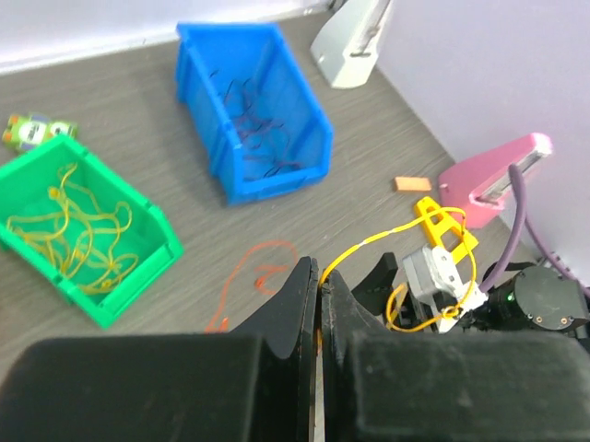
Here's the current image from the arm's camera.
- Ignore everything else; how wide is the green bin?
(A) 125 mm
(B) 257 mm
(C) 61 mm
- A
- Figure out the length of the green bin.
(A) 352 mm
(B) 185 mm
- B
